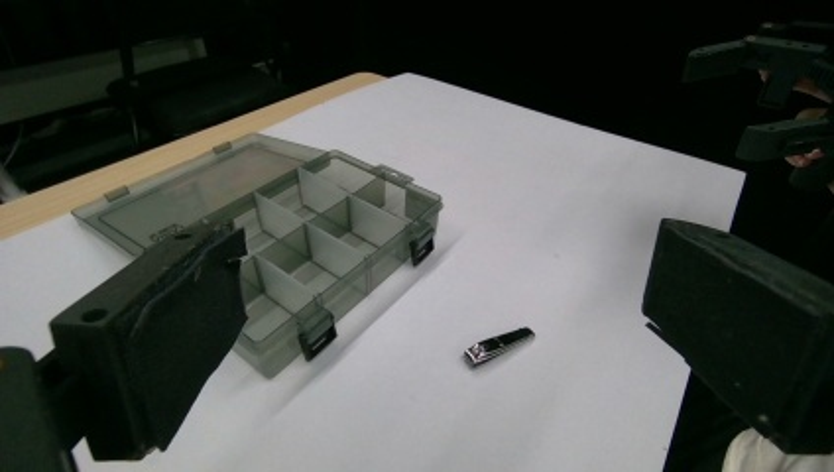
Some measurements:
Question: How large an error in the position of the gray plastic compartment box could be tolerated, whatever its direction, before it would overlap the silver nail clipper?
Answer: 7.8 cm

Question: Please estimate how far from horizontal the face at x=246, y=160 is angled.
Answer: 1 degree

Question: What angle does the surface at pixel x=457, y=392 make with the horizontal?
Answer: 0 degrees

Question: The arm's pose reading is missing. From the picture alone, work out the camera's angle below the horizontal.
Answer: 40 degrees

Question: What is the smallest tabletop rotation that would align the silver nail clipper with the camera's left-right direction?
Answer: 28 degrees

